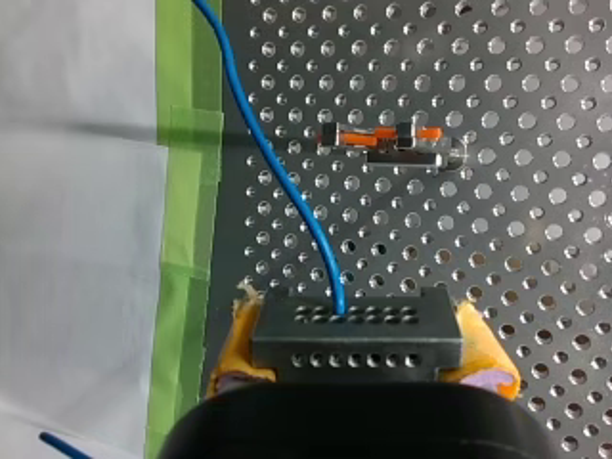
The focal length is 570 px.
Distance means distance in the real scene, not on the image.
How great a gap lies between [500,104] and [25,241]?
381 millimetres

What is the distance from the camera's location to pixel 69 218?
1.503 feet

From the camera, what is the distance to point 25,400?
0.506 metres

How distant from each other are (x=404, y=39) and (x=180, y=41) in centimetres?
15.3

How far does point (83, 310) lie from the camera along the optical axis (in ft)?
1.518

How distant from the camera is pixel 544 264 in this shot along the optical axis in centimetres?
31.8

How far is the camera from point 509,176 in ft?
1.049

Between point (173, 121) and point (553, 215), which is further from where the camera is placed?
point (173, 121)

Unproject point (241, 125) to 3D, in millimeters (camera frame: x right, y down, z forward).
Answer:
(-42, -68, 384)

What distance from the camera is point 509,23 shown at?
12.33 inches

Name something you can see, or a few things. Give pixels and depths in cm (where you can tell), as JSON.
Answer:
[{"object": "black connector", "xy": [354, 331]}, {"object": "orange clip", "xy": [364, 138], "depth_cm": 18.7}, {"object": "blue cable", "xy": [278, 171]}]

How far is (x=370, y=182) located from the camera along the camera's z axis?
0.352 metres

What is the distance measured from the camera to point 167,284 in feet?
1.373

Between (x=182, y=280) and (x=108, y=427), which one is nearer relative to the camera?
(x=182, y=280)

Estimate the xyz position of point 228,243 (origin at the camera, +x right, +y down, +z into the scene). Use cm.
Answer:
(-5.2, 1.0, 39.6)

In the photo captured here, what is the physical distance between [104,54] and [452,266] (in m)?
0.285

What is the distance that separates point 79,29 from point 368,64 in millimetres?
221

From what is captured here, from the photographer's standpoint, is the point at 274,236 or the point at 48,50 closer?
the point at 274,236
